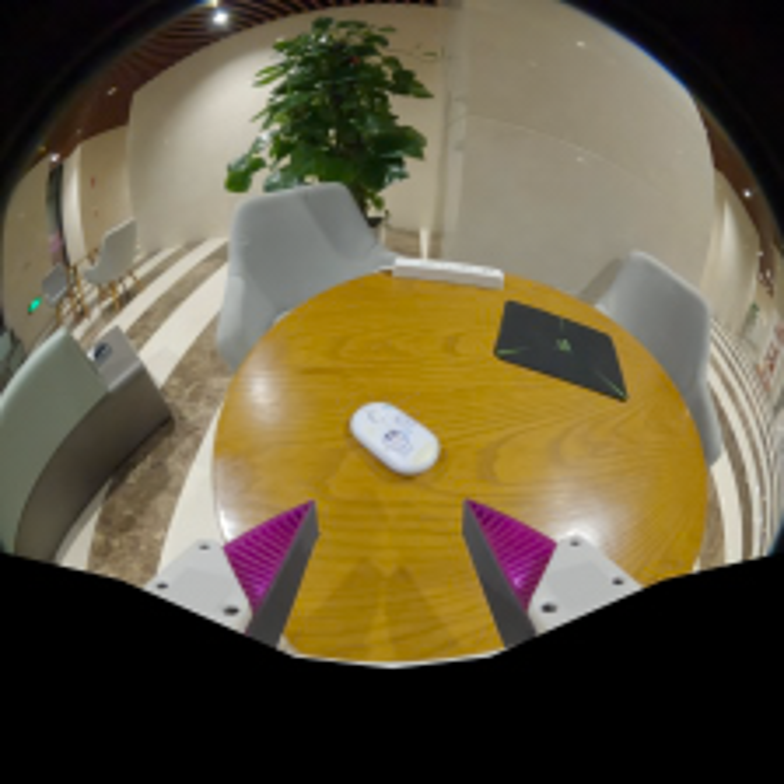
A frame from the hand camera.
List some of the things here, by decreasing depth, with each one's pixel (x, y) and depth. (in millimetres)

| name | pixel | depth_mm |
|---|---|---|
| gray chair | [288, 246] | 1009 |
| white rectangular box | [488, 278] | 596 |
| black mouse pad | [530, 337] | 487 |
| white computer mouse | [400, 442] | 306 |

